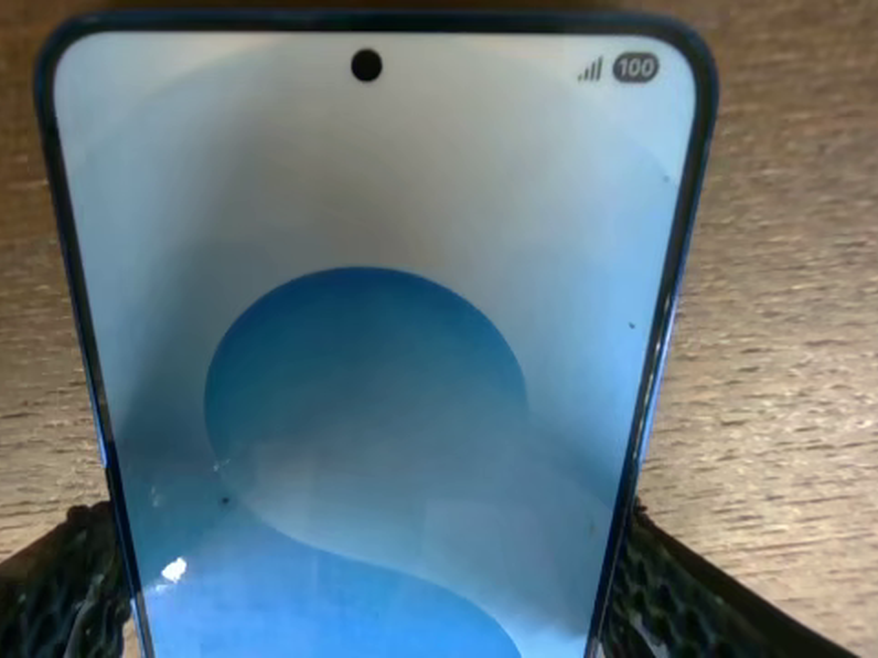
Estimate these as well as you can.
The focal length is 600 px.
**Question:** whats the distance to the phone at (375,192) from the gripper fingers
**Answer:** about 0.056 m

